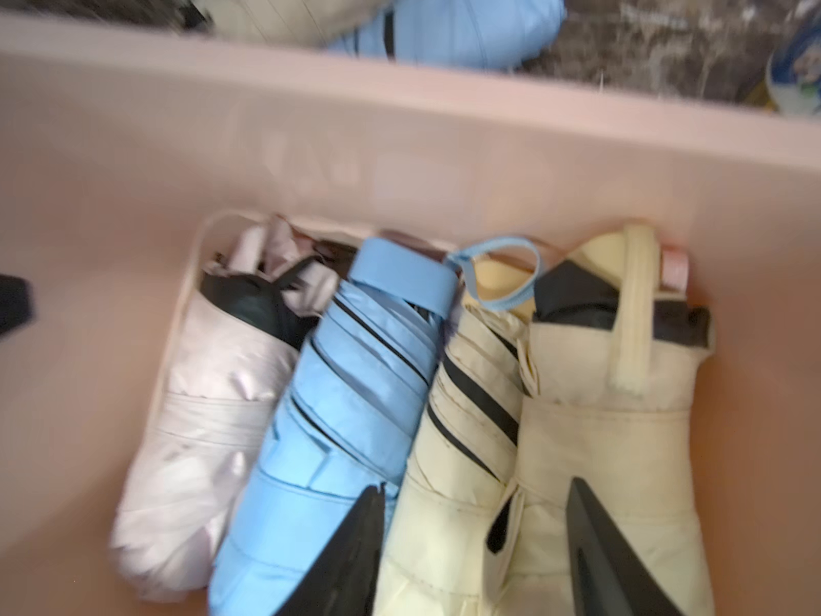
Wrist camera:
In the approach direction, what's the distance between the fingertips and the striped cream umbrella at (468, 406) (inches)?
2.1 inches
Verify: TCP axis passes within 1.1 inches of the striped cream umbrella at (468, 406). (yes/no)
Yes
